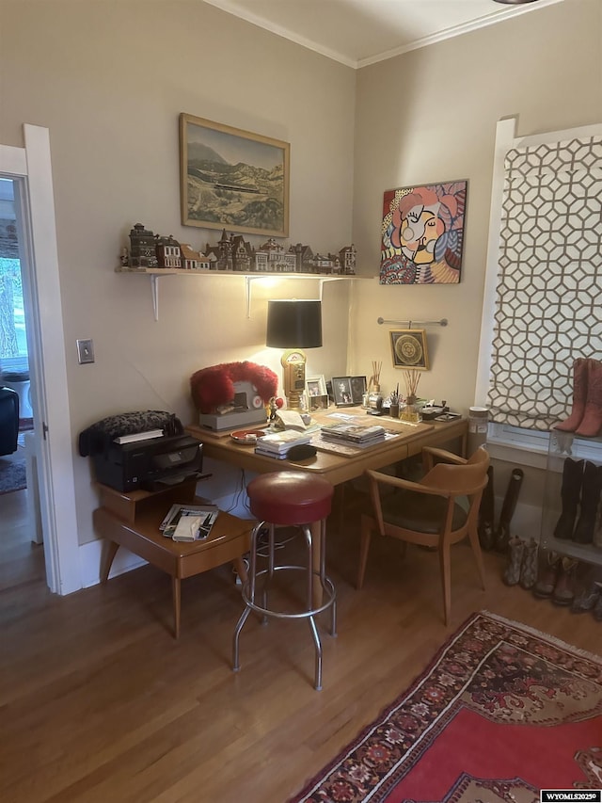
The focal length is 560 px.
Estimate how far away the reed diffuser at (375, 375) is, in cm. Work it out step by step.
Edges: (375, 360), (374, 392)
Real size ≈ 21.3 cm
Size in the image = √((375 − 374)² + (392 − 360)²) = 32 px
Depth = focal length × real size / size in the image = 560 × 21.3 / 32 = 372.8 cm
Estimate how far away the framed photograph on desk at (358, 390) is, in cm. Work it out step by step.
Edges: (358, 376), (360, 404)
Real size ≈ 18.2 cm
Size in the image = √((360 − 358)² + (404 − 376)²) = 28 px
Depth = focal length × real size / size in the image = 560 × 18.2 / 28 = 364.0 cm
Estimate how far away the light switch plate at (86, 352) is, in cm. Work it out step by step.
Edges: (84, 339), (87, 365)
Real size ≈ 11.9 cm
Size in the image = √((87 − 84)² + (365 − 339)²) = 26 px
Depth = focal length × real size / size in the image = 560 × 11.9 / 26 = 256.3 cm
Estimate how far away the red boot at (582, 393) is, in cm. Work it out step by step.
Edges: (594, 359), (576, 434)
Real size ≈ 38.1 cm
Size in the image = √((594 − 576)² + (434 − 359)²) = 77 px
Depth = focal length × real size / size in the image = 560 × 38.1 / 77 = 277.1 cm
